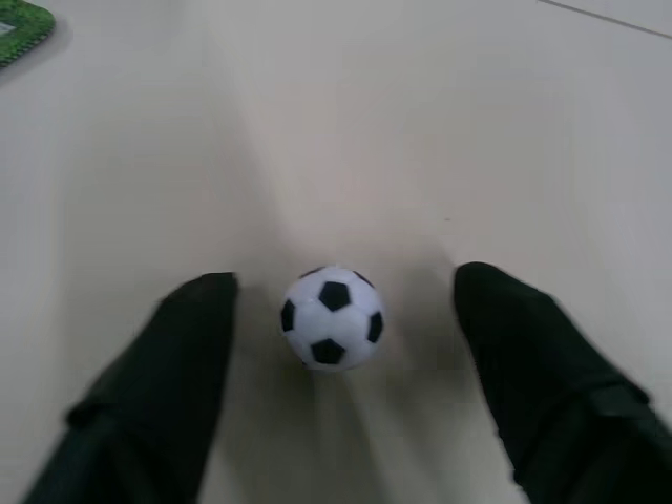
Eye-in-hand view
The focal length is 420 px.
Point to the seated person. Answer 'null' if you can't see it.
null
How far is the spot at [431, 360] from where the picture was taken? I need it in mm. A rough figure will do.
Estimated at 98 mm.
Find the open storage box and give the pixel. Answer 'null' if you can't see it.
null
how far is the spot at [490, 361] from the spot at [243, 92] in real life
I need it in mm. A rough figure will do.
They're about 112 mm apart.
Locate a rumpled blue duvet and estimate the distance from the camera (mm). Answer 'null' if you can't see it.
null
What is the depth value of the soccer ball? I need it in mm. A rough figure will do. Answer 'null' if you can't see it.
81 mm.
